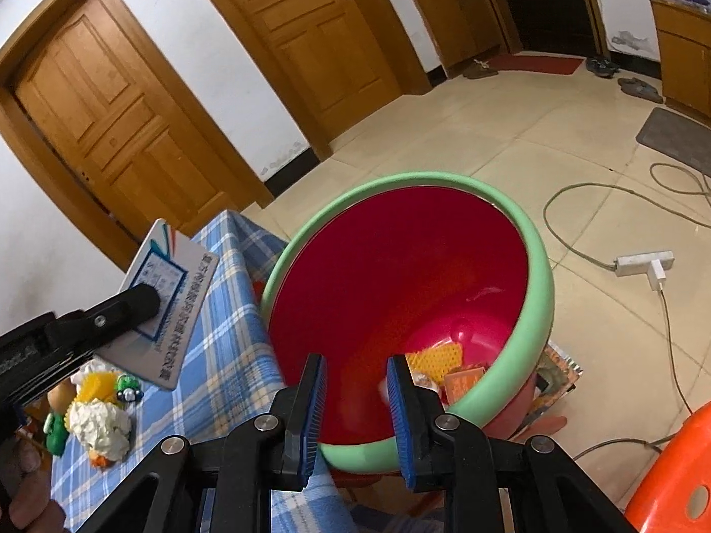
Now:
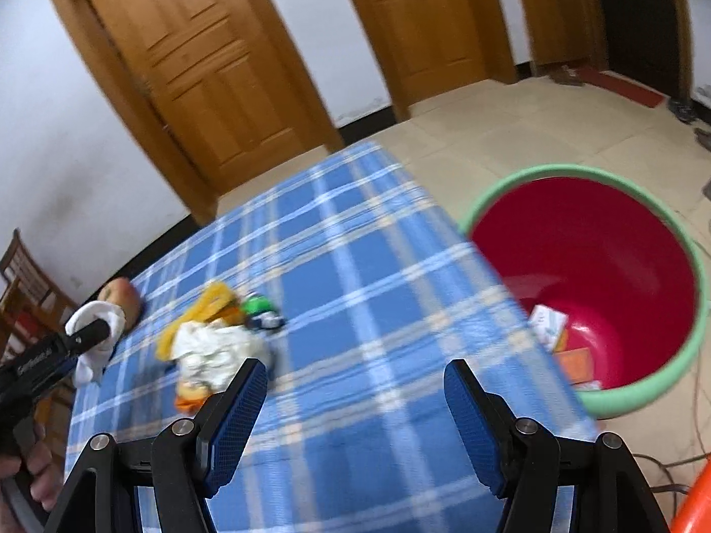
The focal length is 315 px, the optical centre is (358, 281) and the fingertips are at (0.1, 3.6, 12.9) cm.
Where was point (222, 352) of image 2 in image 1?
[90, 422]
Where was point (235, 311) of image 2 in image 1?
[110, 390]
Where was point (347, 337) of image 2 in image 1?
[167, 404]
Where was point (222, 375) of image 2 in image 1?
[93, 438]
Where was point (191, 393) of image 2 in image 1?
[93, 454]
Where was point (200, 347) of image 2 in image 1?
[78, 420]
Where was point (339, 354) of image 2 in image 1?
[162, 417]
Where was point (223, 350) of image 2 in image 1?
[90, 421]
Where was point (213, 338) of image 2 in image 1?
[87, 412]
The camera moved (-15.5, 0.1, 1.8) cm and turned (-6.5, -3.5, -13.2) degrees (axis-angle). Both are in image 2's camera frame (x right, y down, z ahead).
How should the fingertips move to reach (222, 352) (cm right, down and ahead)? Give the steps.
In image 1: (90, 422)
Lens distortion: too large to triangulate
Estimated depth ≈ 18.4 cm
Right of the camera ≈ -8.7 cm
Down from the camera ≈ 4.5 cm
Offset = (right, down, depth) − fingertips = (-8.7, 4.5, 18.4) − (0.1, 3.6, 12.9) = (-8.8, 0.9, 5.5) cm
If I closed now, would that point be between the fingertips? no
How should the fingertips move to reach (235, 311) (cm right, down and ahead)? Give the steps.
In image 1: (110, 390)
Lens distortion: too large to triangulate
Estimated depth ≈ 22.8 cm
Right of the camera ≈ -9.4 cm
Down from the camera ≈ 2.3 cm
Offset = (right, down, depth) − fingertips = (-9.4, 2.3, 22.8) − (0.1, 3.6, 12.9) = (-9.5, -1.3, 9.9) cm
If I closed now, would that point be between the fingertips? no
